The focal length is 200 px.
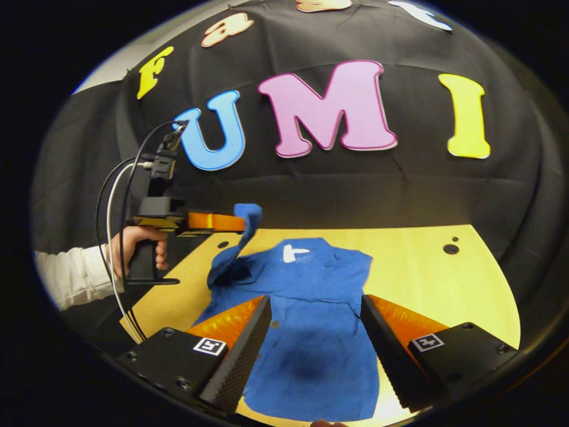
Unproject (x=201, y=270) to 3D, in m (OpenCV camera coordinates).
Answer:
(-0.300, 0.224, 0.600)

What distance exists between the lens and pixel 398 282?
354 millimetres

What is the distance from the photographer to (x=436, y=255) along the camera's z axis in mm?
385

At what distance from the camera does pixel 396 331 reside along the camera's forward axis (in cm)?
7.1

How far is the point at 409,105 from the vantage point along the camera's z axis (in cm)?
32.4

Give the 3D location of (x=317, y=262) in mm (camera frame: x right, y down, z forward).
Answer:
(93, 157, 514)

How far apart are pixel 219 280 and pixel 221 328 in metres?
0.51

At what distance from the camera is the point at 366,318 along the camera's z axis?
4.31 inches

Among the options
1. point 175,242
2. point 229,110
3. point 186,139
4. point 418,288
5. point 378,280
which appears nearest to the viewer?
point 418,288

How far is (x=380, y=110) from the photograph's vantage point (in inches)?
14.27

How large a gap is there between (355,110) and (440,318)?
0.57 m

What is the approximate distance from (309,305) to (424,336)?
0.35 m

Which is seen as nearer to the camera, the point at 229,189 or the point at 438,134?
the point at 438,134

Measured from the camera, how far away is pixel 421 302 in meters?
0.28

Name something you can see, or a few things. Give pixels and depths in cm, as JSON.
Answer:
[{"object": "garment", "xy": [313, 308], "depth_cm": 35.4}]

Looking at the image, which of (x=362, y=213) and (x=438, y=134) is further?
(x=362, y=213)

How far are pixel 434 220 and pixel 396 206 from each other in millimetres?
163

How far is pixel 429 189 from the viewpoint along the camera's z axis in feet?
1.45
